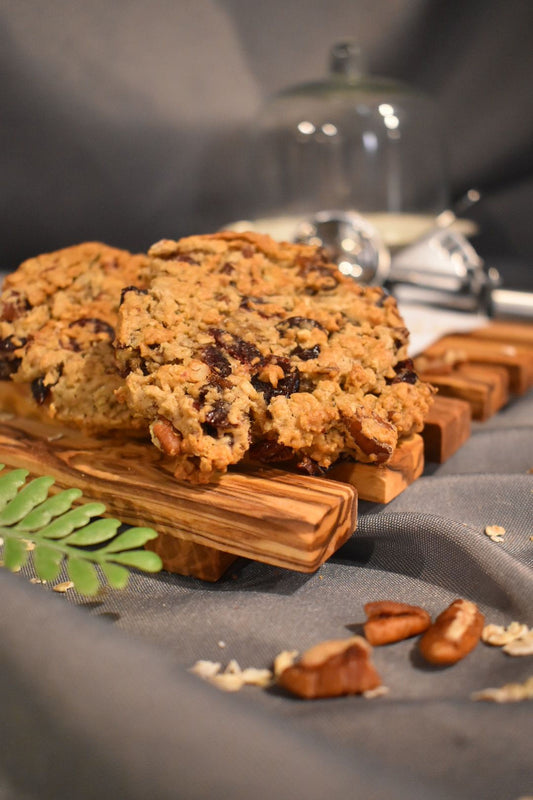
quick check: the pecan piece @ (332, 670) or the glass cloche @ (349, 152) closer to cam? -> The pecan piece sits closer.
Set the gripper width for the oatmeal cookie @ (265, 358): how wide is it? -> 3.6 in or so.
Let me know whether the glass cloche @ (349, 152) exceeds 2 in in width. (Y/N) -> Y
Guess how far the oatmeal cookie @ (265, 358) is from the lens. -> About 14.0 in.
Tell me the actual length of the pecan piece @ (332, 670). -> It's about 0.9 in long.
